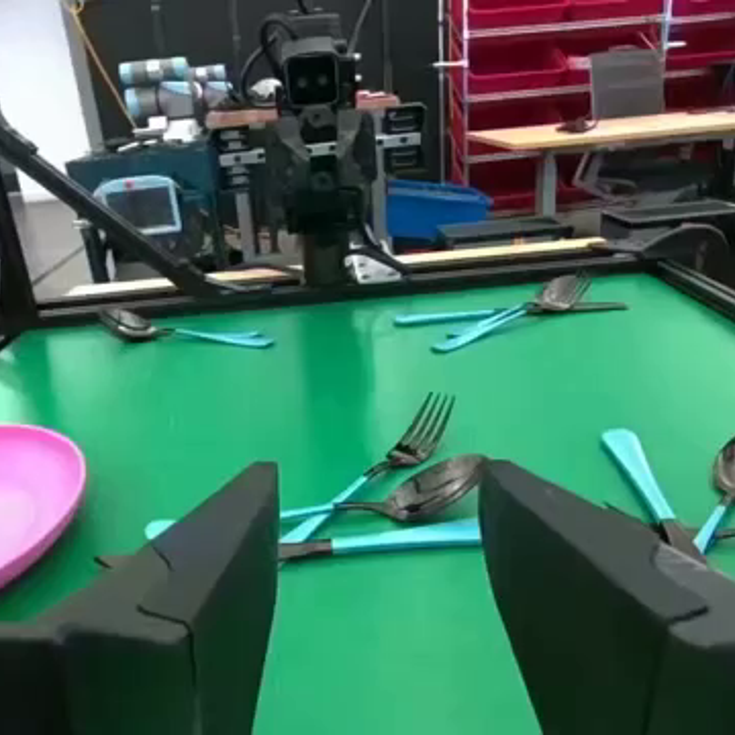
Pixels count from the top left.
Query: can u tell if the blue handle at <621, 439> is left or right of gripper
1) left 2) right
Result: 2)
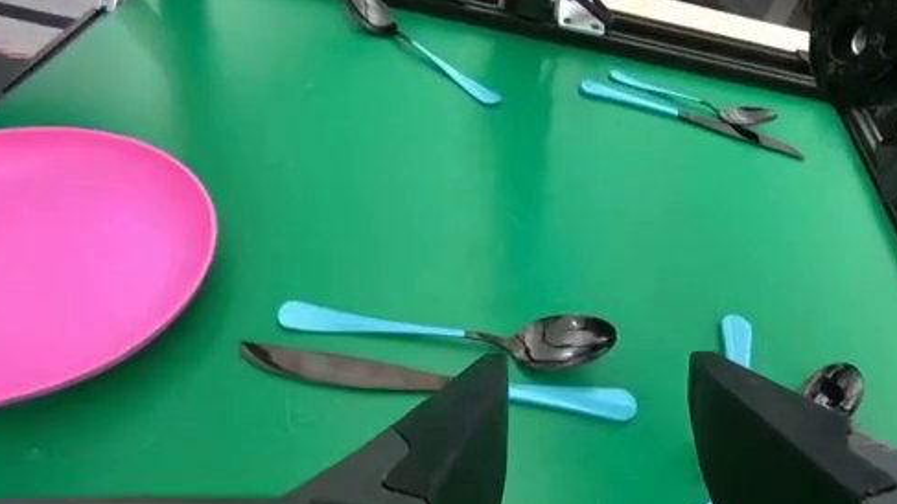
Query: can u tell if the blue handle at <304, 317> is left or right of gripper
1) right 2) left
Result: 2)
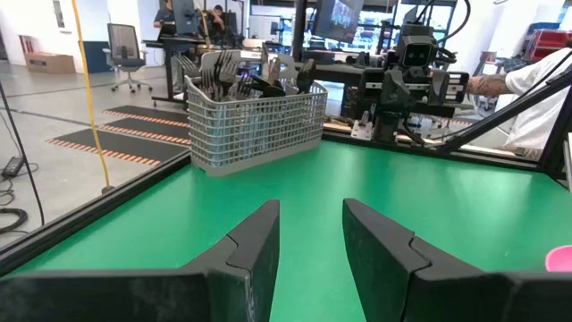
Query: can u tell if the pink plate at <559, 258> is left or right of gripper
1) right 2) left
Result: 1)
